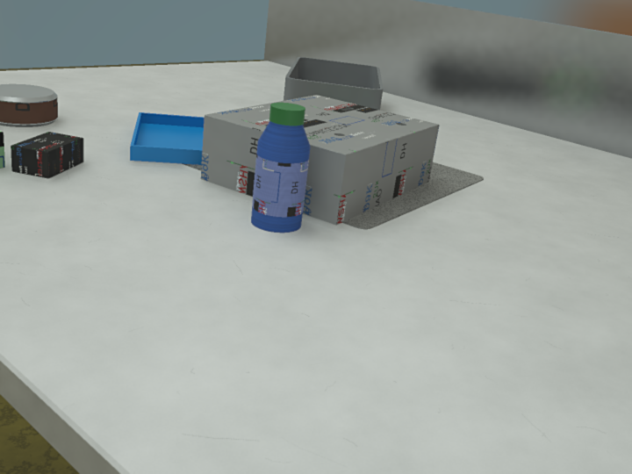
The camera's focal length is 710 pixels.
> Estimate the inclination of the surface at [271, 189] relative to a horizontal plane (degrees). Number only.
90
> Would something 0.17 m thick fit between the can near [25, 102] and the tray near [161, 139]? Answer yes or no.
No.
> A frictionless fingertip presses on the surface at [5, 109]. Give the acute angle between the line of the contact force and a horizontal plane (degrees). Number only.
0
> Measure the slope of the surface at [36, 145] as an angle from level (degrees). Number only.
1
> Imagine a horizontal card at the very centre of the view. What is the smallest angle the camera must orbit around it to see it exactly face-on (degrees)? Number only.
68
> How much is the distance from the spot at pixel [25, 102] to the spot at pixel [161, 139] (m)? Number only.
0.16
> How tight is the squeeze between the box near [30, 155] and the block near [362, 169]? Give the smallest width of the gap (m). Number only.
0.13
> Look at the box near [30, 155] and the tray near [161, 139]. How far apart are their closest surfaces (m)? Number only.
0.05
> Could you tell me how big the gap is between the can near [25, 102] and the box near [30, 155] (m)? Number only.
0.11
